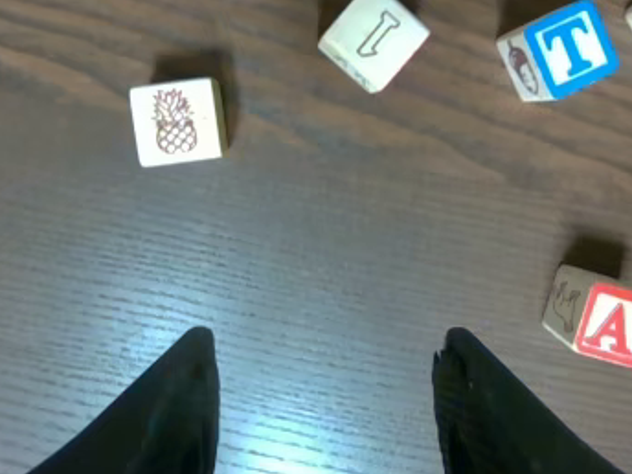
A grasp on the cube at x=377, y=33 requires a jaw opening of about 2.9 cm.
The cube at x=377, y=33 appears at a camera distance of 22.4 cm.
